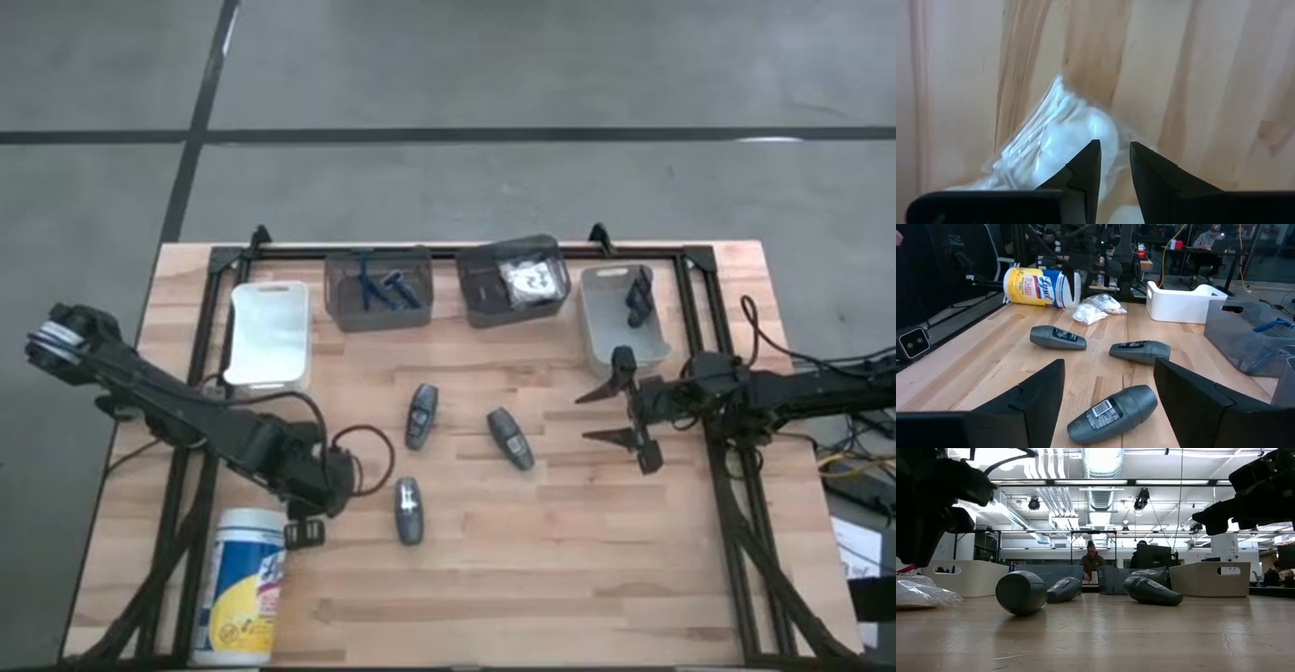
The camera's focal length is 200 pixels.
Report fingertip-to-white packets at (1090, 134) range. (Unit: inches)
1.5 inches
